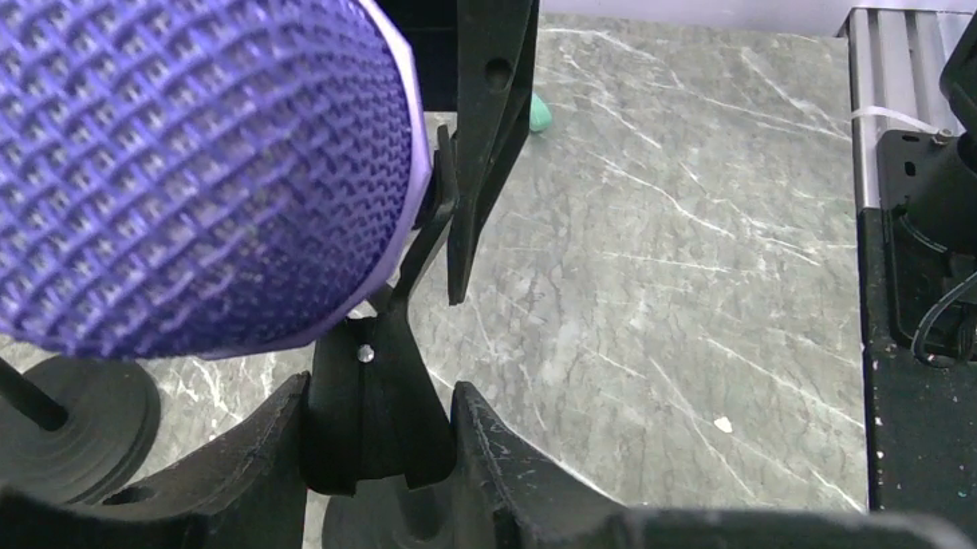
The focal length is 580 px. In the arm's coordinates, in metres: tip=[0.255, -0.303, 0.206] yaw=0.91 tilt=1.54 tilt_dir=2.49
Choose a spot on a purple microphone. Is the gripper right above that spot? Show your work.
Purple microphone: pixel (138, 164)
Spot straight below the gripper: (387, 392)
Gap right in the picture ≈ -0.008 m
Gap up in the picture ≈ -0.030 m, after correcting for the viewing angle (in raw pixels, the point is above the landing spot)
Picture right, in the arm's axes = (cos(yaw), sin(yaw)) = (cos(0.91), sin(0.91)) = (0.614, 0.790)
Picture up, in the arm's axes = (-sin(yaw), cos(yaw)) = (-0.790, 0.614)
Move = gap right × picture right + gap up × picture up = -0.008 × (0.614, 0.790) + (-0.030) × (-0.790, 0.614) = (0.019, -0.025) m
New position = tip + move = (0.255, -0.303) + (0.019, -0.025) = (0.274, -0.328) m
Distance to move = √(0.019² + (-0.025)²) = 0.031 m
Lined up (within 0.02 m)? 0.031 ≥ 0.02, so no
